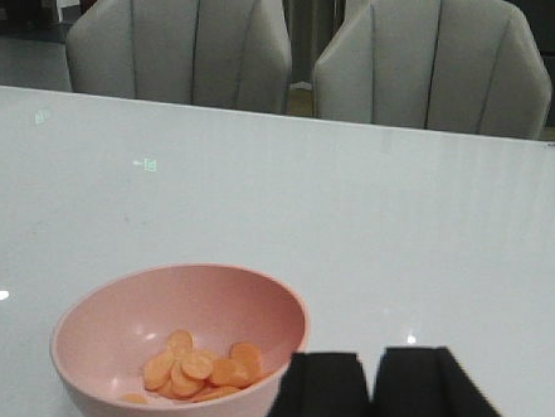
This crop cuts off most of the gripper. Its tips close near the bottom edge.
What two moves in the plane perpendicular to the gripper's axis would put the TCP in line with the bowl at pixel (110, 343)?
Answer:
14.6 cm left, 11.7 cm down.
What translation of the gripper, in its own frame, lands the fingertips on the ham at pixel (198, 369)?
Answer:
9.7 cm left, 13.4 cm down, 21.1 cm forward.
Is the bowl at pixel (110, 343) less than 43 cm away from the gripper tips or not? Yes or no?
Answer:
Yes.
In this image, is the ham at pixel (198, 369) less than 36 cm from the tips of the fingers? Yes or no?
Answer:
Yes.
